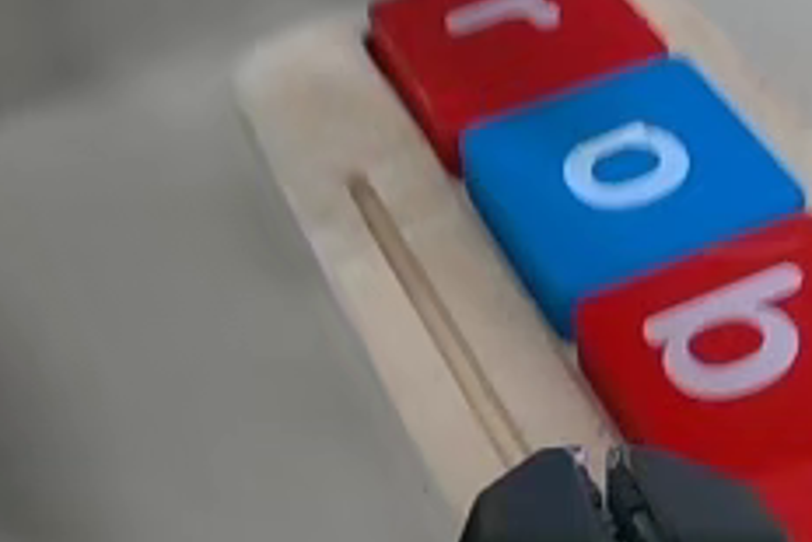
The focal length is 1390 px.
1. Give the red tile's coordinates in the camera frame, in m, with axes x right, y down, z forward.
0.003, -0.041, 0.179
